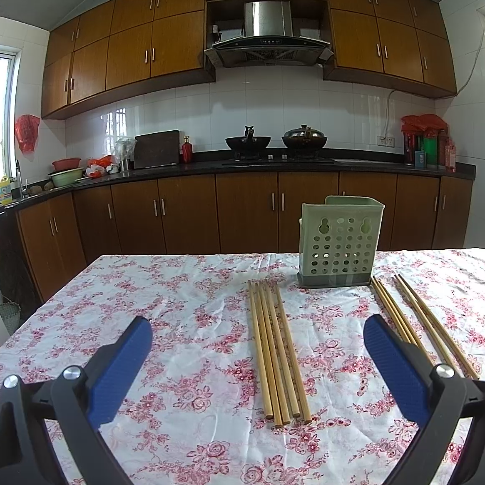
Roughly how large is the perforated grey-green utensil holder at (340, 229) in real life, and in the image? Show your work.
True size ~ 15.7 cm
Opposite edges: (339, 286), (342, 196)
Size in the image = sqrt((342 - 339)**2 + (286 - 196)**2) = 90 px
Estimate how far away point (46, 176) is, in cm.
170.9
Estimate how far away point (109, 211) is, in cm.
157.7
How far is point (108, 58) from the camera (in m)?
1.331
